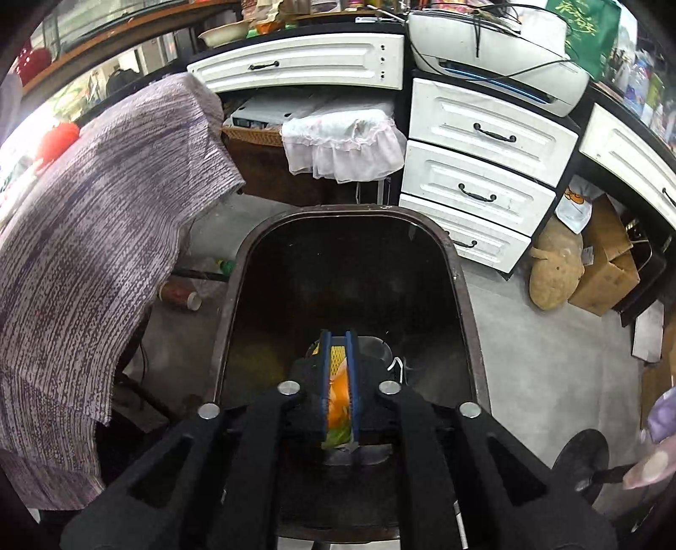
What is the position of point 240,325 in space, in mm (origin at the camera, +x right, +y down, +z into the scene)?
(-87, 45, 215)

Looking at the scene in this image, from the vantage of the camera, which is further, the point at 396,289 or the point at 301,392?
the point at 396,289

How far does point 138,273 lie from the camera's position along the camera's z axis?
120mm

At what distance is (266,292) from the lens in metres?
0.285

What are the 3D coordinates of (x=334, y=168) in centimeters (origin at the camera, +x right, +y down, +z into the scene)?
(-1.3, -31.2, 72.3)

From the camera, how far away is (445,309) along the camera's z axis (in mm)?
229

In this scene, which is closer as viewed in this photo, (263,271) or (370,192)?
(263,271)

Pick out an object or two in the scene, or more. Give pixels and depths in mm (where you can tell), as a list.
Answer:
- printer (499, 55)
- brown plush toy (554, 271): 618 mm
- frilled white cover (342, 144): 645 mm
- dark brown bin (456, 271): 219 mm

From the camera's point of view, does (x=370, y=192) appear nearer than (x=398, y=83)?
No

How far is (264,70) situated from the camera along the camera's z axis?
0.567 meters

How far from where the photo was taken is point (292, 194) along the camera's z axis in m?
1.024

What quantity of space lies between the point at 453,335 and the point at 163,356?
918 mm

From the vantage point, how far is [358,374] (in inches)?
3.50

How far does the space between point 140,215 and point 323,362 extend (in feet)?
0.472

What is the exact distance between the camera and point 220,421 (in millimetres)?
61

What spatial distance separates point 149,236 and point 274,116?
2.716 feet

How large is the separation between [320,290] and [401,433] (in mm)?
312

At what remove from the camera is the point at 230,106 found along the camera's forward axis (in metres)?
0.862
